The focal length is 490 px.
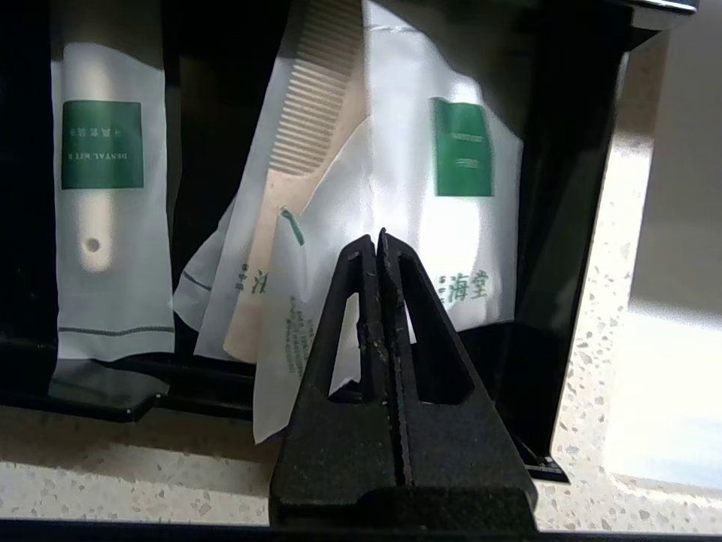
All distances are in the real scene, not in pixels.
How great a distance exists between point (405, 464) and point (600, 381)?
0.546 feet

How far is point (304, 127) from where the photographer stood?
0.154 m

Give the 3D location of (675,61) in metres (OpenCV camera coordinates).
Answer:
(0.208, -0.139, 0.335)

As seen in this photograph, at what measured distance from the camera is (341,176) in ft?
0.469

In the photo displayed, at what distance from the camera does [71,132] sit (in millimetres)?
154

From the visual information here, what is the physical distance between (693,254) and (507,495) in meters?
0.351

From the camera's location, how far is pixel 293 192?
0.510 ft

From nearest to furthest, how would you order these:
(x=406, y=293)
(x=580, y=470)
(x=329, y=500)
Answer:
(x=329, y=500)
(x=406, y=293)
(x=580, y=470)

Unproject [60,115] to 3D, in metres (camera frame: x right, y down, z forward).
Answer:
(-0.099, -0.051, 0.156)

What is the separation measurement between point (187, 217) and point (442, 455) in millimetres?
133

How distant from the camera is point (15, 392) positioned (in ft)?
0.428

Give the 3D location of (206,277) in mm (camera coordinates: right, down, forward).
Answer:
(-53, 2, 166)

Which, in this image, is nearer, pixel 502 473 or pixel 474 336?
pixel 502 473

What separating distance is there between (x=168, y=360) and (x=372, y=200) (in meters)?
0.093

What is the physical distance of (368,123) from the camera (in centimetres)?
14.3

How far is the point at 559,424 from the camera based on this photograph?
203 millimetres

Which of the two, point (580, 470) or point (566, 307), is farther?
point (580, 470)

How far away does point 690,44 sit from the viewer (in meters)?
0.337

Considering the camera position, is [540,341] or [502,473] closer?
[502,473]

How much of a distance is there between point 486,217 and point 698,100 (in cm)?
27.8

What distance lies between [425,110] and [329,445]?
0.360 ft

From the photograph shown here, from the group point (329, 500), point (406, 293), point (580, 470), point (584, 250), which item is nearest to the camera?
point (329, 500)

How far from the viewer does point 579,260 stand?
0.152m
